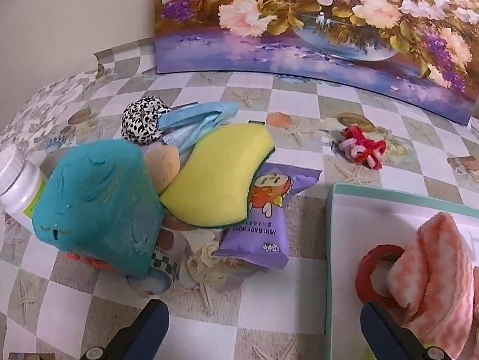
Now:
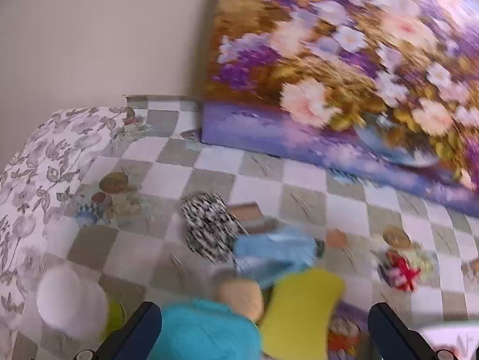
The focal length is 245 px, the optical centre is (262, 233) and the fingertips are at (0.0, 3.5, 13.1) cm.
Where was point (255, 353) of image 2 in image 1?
[133, 180]
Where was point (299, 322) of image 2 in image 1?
[212, 171]
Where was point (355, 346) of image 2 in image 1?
[283, 195]
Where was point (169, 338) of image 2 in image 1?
[61, 167]
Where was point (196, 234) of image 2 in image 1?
[131, 124]
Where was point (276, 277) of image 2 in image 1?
[196, 139]
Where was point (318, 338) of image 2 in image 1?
[233, 186]
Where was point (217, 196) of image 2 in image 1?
[156, 97]
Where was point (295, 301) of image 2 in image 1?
[209, 152]
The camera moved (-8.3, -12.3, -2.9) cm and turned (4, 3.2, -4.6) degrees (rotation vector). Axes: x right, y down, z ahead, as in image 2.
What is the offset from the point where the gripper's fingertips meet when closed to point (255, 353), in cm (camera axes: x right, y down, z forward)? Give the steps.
Same point in image 1: (133, 180)
Lens distortion: too large to triangulate
Depth ~ 15.8 cm
Right of the camera ~ -0.6 cm
Down from the camera ~ 8.4 cm
From the fingertips = (right, down, depth) - fingertips = (-0.6, 8.4, 15.8) - (0.0, 3.5, 13.1) = (-0.6, 4.9, 2.7) cm
Would closing now pinch that exact spot? no
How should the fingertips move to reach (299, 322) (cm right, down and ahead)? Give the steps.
Same point in image 1: (212, 171)
Lens distortion: small
Corrected for the turn = (212, 171) rotated by (-4, -3.2, 4.6) degrees = (203, 184)
Shift in y = 184 - 322 = -138 px
Pixels from centre = 184 - 233 = -49 px
Depth = (focal length * move down - pixels from centre * move ahead) / shift = (245 * (-12.3) - (-49) * (-2.9)) / (-138) = (-3013.5 - 142.1) / (-138) = -3155.6 / (-138) = 22.9 cm
Right of the camera ~ 3.6 cm
Down from the camera ~ 8.7 cm
From the fingertips = (right, down, depth) - fingertips = (3.6, 8.7, 22.9) - (0.0, 3.5, 13.1) = (3.6, 5.2, 9.8) cm
Would closing now pinch that exact spot? no
